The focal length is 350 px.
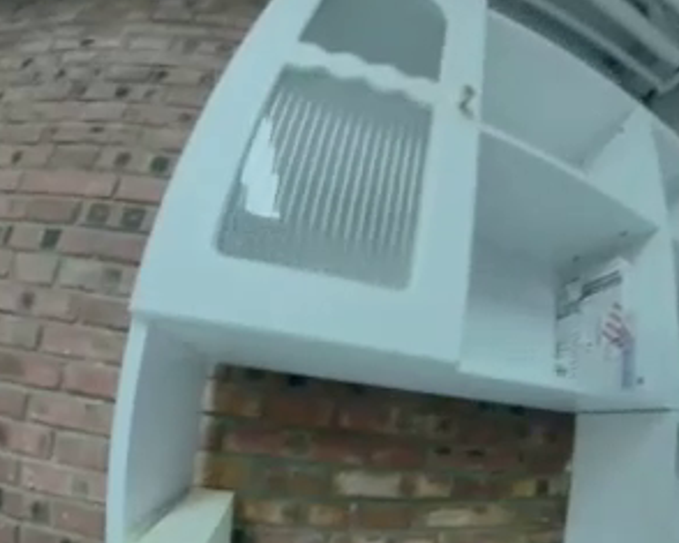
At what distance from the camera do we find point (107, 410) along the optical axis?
531 millimetres

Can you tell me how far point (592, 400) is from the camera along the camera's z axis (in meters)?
0.372

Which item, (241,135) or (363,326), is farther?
(241,135)

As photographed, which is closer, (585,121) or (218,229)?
(218,229)

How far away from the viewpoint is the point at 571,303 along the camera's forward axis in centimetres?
59.6

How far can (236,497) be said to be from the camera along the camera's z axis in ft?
1.627

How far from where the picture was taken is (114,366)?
55.9 centimetres

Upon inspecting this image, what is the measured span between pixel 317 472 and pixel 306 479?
0.075 feet

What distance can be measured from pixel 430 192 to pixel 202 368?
368mm

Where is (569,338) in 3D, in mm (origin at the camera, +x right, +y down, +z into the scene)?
(438, 110, 571)

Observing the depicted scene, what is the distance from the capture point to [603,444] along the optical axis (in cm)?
45.1

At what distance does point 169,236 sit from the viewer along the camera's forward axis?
1.018ft

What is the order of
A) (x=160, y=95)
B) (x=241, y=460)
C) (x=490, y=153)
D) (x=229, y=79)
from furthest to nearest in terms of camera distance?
(x=160, y=95) > (x=241, y=460) > (x=490, y=153) > (x=229, y=79)

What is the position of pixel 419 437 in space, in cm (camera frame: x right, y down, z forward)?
(13.7, 29.7, 56.8)

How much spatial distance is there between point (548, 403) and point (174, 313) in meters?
0.517

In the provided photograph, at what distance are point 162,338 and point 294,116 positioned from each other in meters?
0.257

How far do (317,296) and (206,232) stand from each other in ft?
0.367

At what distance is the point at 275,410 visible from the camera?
55.9 cm

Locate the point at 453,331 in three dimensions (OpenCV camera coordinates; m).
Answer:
(0.106, 0.053, 0.312)

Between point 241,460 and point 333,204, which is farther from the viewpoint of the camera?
point 241,460

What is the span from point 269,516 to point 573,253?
759 mm

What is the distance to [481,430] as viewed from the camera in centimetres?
58.6

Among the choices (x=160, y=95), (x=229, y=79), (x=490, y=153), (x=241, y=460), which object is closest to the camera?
(x=229, y=79)
